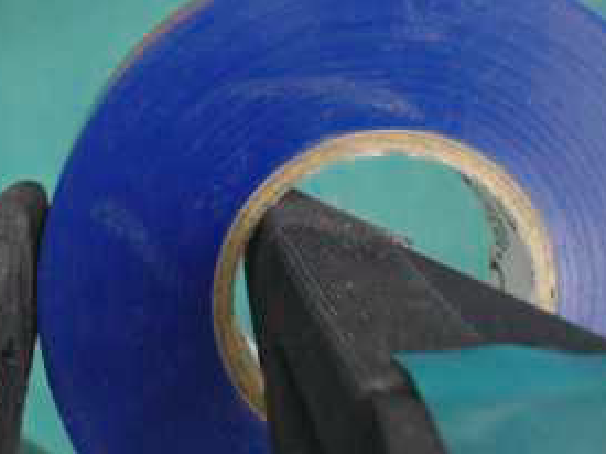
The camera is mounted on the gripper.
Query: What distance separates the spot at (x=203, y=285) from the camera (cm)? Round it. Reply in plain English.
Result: The spot at (x=203, y=285) has a depth from the camera of 14 cm.
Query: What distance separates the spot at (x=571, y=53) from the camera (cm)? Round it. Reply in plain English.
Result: The spot at (x=571, y=53) has a depth from the camera of 14 cm.
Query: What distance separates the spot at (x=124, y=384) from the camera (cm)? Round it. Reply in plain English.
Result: The spot at (x=124, y=384) has a depth from the camera of 14 cm.
